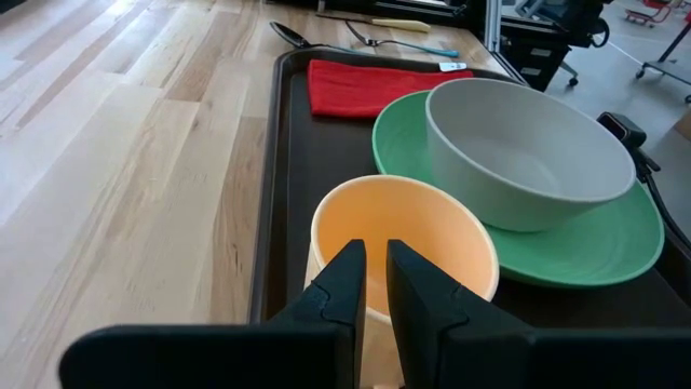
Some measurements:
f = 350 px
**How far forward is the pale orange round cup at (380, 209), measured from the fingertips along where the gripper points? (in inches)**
approx. 3.2 in

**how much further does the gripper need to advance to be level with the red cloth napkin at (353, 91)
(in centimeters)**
approx. 35.3 cm

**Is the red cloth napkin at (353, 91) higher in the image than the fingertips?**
yes

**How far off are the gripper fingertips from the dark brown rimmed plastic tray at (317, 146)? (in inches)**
approx. 10.1 in

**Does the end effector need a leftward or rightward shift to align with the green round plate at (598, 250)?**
right

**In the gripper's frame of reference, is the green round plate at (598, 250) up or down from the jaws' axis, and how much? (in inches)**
3.2 in down

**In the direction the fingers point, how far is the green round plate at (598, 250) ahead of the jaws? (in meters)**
approx. 0.155 m

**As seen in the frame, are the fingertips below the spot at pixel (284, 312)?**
no

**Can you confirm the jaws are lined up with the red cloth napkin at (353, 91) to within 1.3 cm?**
no

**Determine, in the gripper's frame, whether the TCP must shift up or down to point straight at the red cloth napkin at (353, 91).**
up

